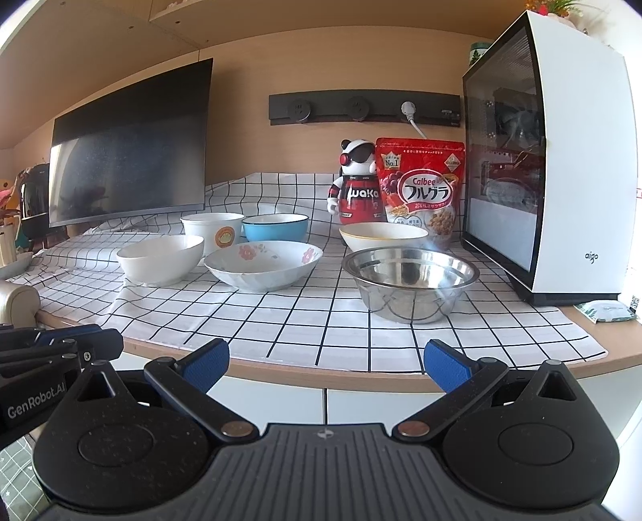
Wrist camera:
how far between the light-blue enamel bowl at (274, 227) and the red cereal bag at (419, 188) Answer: 31.6 centimeters
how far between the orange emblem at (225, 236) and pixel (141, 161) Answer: 40.1 centimeters
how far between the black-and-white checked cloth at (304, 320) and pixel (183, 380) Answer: 26.3 centimeters
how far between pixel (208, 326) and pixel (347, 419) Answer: 18.6 centimeters
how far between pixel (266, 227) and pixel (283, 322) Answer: 26.3 centimeters
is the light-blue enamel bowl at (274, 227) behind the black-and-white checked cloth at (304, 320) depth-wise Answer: yes
